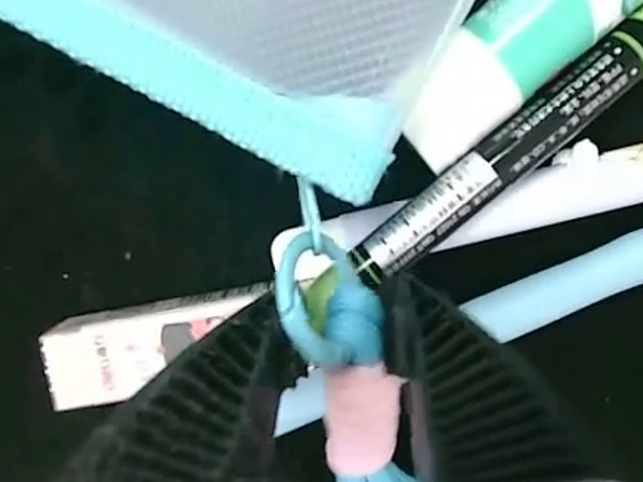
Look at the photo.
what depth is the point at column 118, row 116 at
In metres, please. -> 0.141
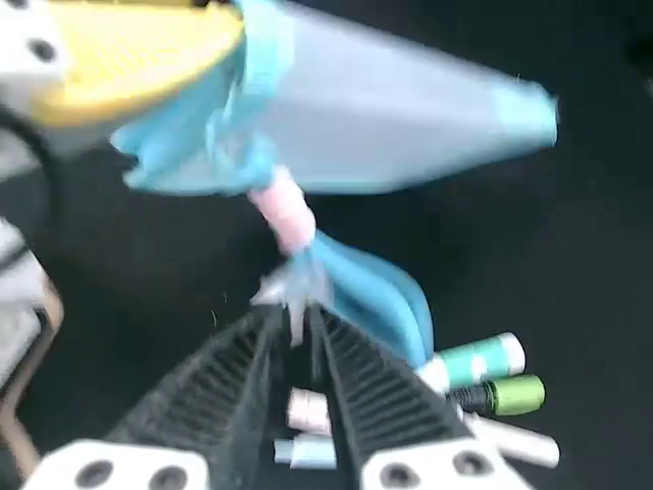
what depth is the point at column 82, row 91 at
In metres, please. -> 0.091
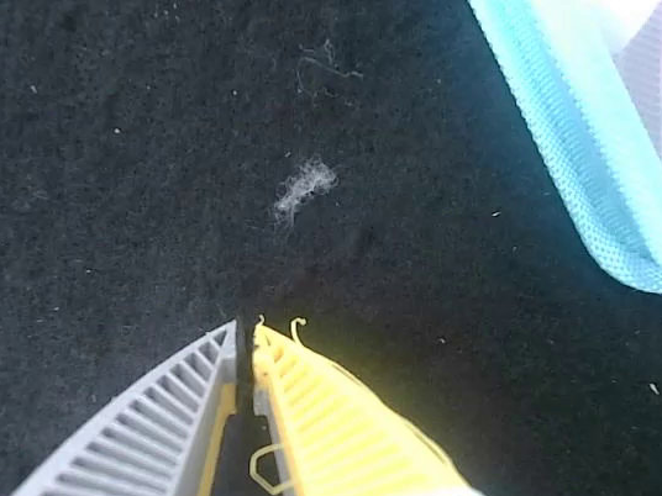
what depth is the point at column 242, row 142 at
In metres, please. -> 0.150
